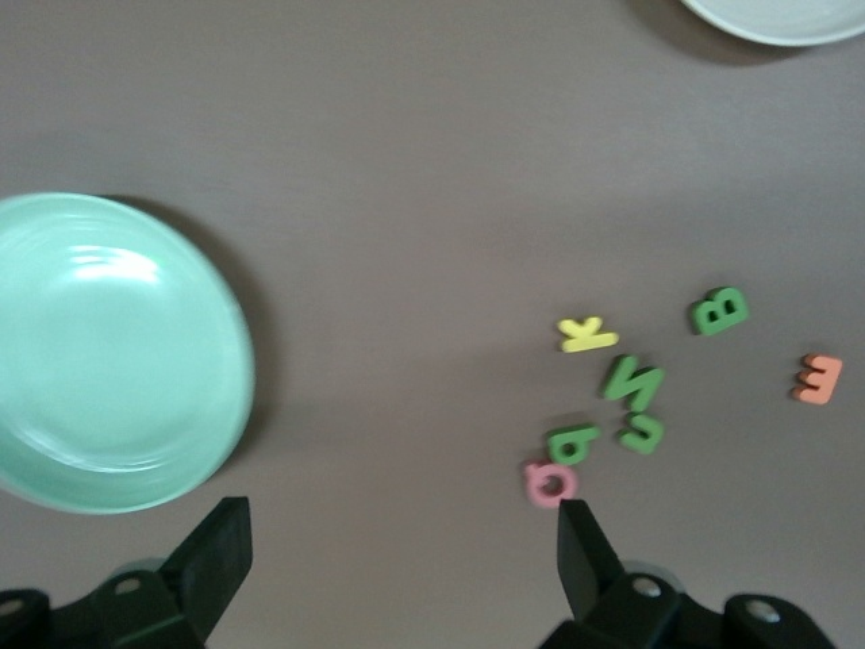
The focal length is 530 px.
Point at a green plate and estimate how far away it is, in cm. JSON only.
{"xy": [127, 372], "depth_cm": 33.7}
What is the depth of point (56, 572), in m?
0.37
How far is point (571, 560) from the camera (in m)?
0.14
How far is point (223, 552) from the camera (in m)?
0.13
